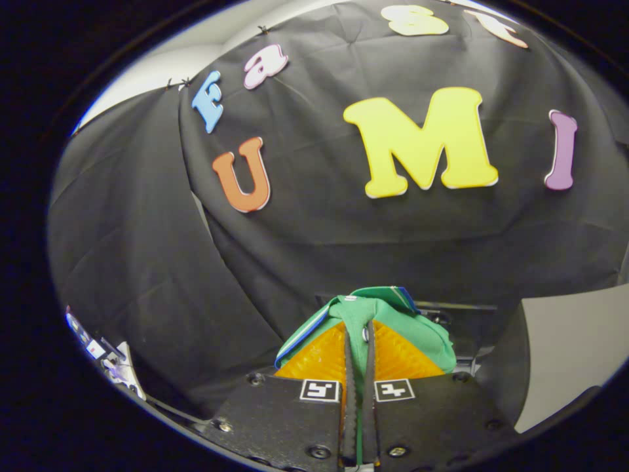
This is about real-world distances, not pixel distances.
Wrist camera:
Prompt: What's the straight distance from pixel <504, 209> over to pixel <401, 176>?
Response: 31.4 cm

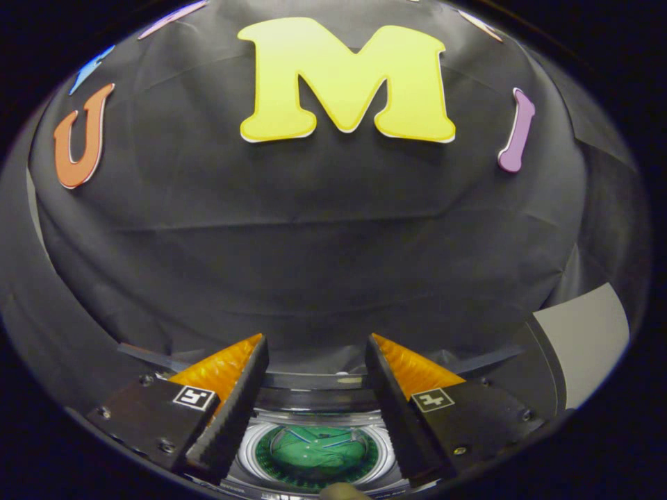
Prompt: What's the straight distance from the black cloth wall at <317, 243> over to pixel <446, 260>?
Response: 33.4 cm

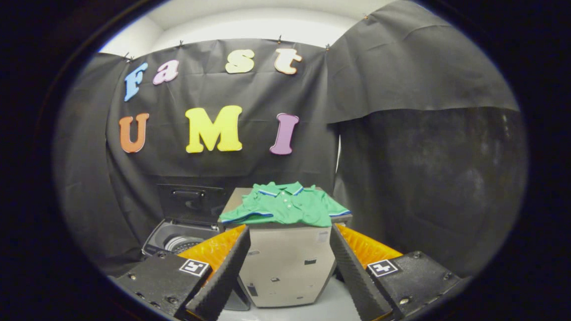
Prompt: What's the straight distance from the green shirt at <283, 207> over to the washing machine at <181, 238>?
Response: 61.1 cm

